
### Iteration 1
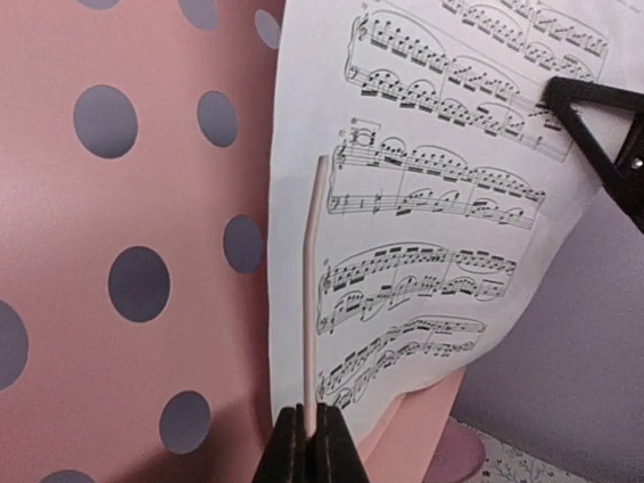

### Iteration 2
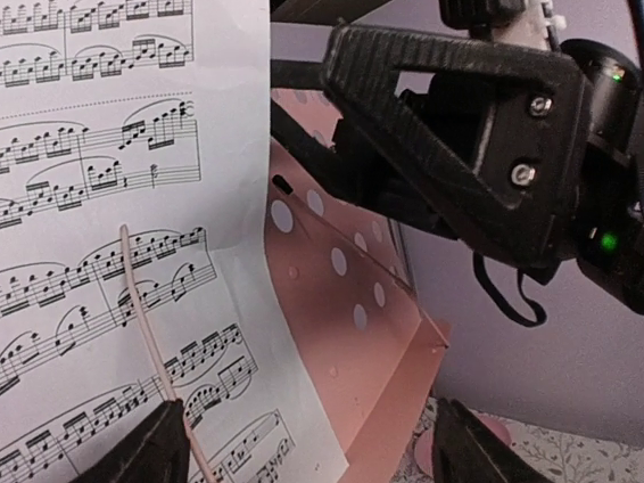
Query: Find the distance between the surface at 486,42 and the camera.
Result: 8.7 centimetres
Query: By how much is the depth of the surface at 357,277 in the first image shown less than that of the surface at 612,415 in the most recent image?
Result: 40.3 centimetres
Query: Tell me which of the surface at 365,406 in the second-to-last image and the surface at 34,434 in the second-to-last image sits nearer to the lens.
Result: the surface at 34,434 in the second-to-last image
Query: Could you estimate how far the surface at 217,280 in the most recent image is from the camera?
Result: 16.6 centimetres
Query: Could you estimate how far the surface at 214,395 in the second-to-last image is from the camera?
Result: 11.7 centimetres
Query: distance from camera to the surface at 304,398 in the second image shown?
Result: 19.5 centimetres
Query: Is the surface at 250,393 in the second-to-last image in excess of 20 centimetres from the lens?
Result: no
